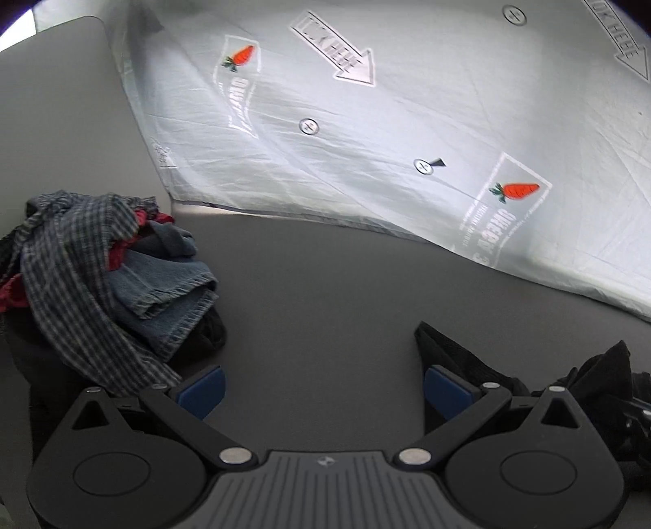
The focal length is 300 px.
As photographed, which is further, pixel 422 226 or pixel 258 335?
pixel 422 226

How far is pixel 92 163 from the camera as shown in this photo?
1.432 ft

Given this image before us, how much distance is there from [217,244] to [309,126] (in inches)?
10.54

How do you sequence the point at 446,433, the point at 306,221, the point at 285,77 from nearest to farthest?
the point at 446,433, the point at 285,77, the point at 306,221

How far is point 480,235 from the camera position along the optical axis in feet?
1.447

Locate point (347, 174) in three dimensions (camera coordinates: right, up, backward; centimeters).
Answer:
(3.7, 19.7, -47.2)

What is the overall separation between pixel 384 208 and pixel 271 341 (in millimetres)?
285

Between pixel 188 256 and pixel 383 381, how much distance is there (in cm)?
30.2

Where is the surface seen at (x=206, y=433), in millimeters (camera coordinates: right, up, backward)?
(-30, -35, -69)

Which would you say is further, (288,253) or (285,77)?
(288,253)

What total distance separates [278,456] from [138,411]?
0.174ft

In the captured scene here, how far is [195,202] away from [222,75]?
1.005 ft

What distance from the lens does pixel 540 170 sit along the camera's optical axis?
30.3cm

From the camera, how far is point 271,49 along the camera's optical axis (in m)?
0.350

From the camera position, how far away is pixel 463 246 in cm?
46.7

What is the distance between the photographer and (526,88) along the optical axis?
24.2cm

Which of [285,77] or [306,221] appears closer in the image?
[285,77]

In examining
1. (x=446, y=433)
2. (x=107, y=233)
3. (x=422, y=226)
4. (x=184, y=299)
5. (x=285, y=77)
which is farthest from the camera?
(x=422, y=226)

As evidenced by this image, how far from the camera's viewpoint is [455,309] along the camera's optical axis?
15.85 inches

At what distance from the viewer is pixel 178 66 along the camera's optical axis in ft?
1.365

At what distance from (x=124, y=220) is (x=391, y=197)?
1.275 feet

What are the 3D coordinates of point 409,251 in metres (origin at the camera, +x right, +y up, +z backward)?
(0.141, 0.072, -0.495)

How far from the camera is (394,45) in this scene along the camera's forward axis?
0.929 ft
